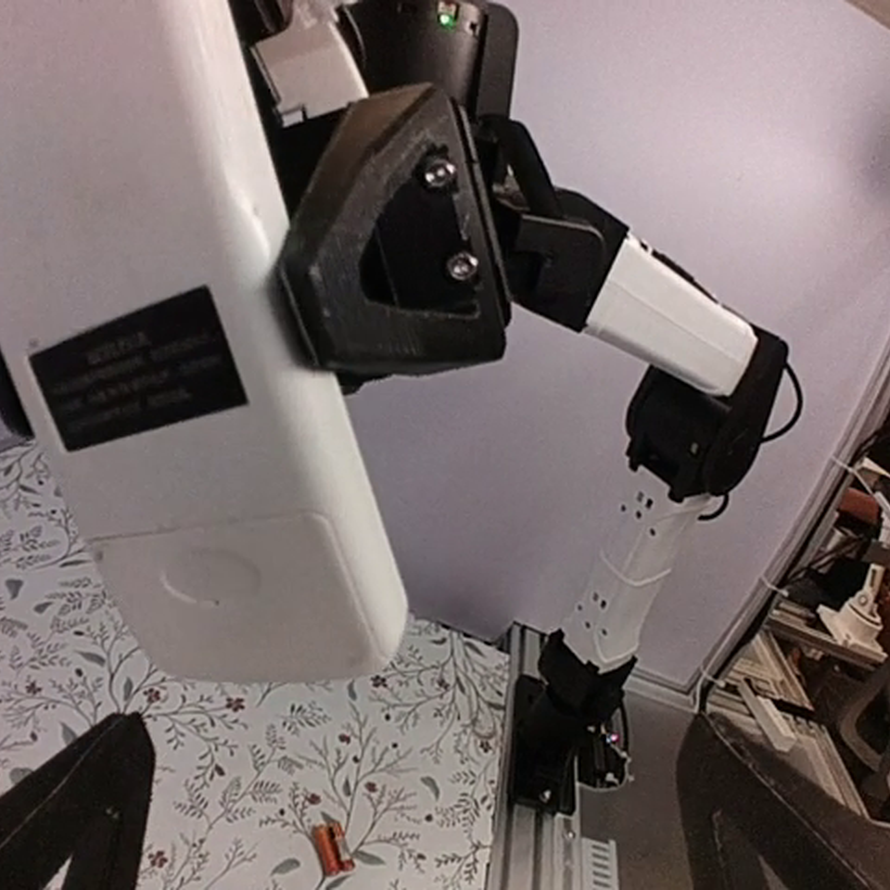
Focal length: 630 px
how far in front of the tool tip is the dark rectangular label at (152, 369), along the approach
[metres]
0.020 metres
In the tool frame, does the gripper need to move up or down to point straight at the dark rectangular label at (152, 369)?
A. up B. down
A
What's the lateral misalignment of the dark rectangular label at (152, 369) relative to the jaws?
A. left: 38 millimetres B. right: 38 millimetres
A
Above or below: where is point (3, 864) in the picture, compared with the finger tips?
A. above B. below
B
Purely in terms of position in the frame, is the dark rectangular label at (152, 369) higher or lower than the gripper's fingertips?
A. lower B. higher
B
